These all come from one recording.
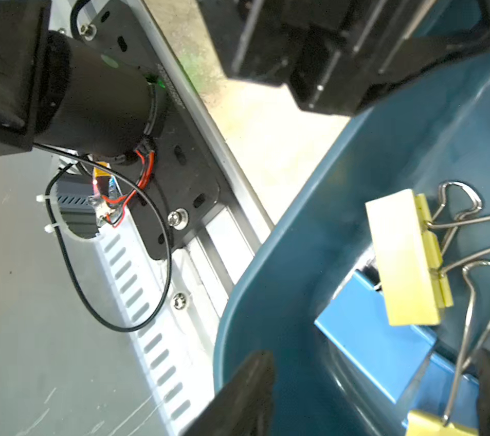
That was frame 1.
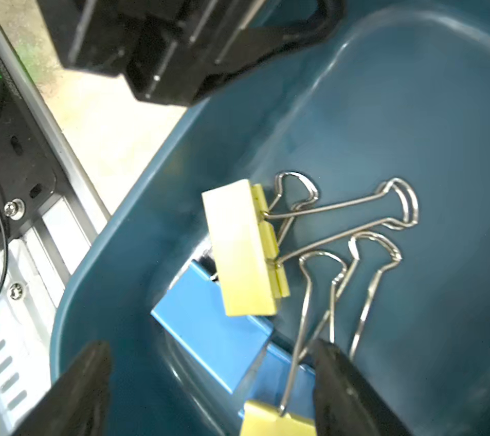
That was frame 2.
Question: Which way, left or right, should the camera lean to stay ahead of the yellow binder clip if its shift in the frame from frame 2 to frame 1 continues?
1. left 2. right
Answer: 2

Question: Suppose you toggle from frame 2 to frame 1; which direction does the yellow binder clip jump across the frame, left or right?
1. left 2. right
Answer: 2

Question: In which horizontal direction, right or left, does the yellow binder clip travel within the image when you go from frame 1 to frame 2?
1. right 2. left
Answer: 2

